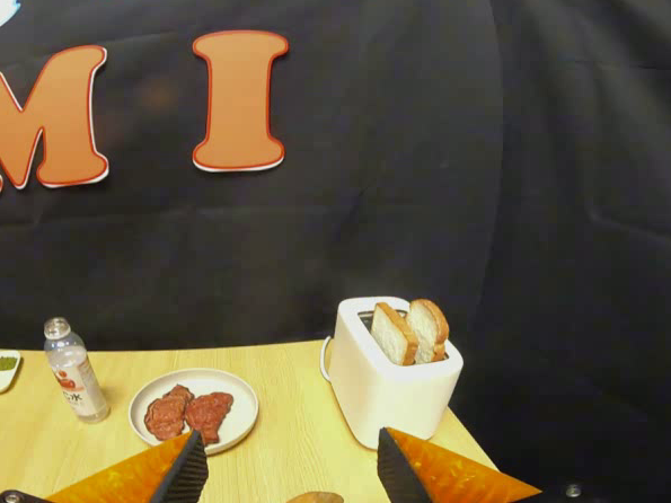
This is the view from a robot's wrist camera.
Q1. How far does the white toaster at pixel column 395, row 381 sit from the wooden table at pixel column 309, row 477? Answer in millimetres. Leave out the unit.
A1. 186

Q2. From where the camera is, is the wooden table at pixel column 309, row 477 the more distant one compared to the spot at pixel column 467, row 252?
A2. No

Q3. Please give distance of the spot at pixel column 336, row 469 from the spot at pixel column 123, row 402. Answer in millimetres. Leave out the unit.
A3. 369

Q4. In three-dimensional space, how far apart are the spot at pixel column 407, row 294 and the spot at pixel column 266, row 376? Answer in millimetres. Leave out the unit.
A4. 373

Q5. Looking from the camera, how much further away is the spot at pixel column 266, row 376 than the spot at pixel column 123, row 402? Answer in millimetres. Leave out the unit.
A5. 122

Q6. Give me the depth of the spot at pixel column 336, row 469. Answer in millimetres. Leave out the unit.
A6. 391

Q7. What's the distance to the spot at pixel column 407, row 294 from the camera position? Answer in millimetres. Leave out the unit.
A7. 795

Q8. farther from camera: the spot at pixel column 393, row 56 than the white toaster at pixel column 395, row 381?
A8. Yes

